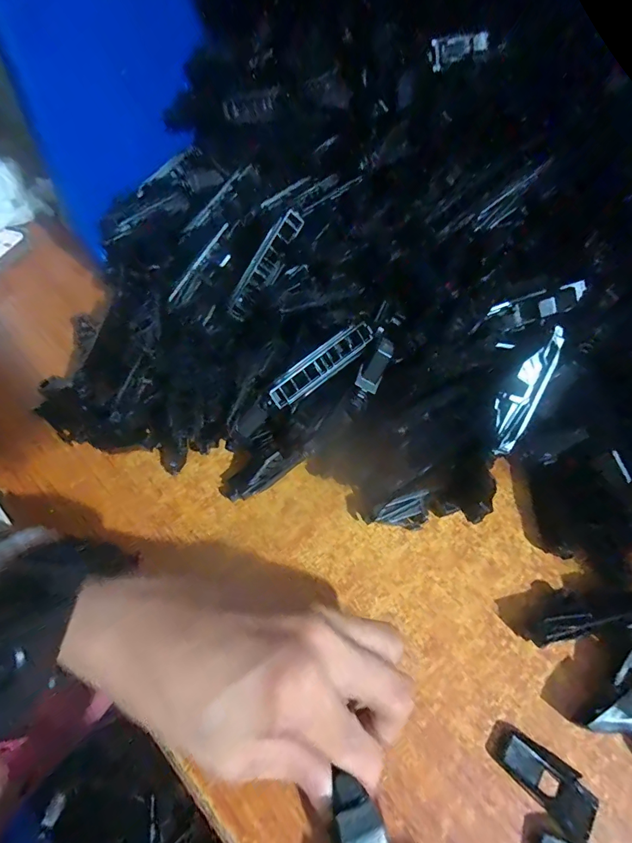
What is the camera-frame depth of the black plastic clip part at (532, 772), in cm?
18.8
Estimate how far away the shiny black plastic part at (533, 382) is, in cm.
25.0
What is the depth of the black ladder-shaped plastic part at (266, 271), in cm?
26.7
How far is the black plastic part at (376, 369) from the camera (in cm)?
25.9
